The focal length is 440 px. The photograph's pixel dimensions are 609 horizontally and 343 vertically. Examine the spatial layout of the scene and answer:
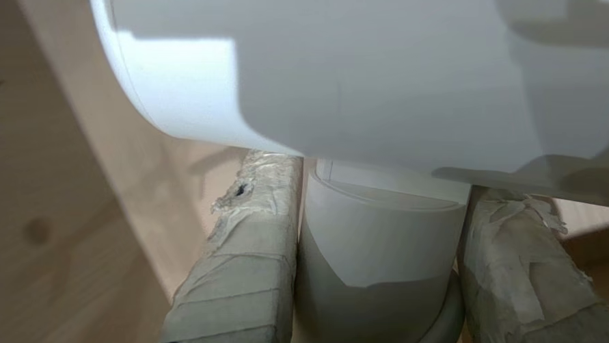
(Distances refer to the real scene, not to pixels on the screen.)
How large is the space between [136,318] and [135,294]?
0.01 metres

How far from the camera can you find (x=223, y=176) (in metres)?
0.26

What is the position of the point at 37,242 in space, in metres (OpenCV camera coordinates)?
(-0.131, 0.035, 0.223)

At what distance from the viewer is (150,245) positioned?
283mm

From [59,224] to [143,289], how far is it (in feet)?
0.21

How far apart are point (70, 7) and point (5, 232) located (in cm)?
12.7

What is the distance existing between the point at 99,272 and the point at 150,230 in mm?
40

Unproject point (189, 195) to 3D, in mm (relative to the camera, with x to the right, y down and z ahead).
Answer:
(-69, 14, 270)

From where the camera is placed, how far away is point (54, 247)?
23.1cm

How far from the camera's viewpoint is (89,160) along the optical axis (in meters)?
0.27

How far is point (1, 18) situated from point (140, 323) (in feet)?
0.60

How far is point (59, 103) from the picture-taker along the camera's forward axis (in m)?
0.26

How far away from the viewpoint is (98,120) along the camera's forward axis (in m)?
0.27

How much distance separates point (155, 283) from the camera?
284mm

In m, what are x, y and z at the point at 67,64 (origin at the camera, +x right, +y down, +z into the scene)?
(-0.136, -0.062, 0.259)

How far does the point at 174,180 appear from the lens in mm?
270

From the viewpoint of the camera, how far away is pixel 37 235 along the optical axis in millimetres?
225

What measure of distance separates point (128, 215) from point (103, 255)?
0.03m
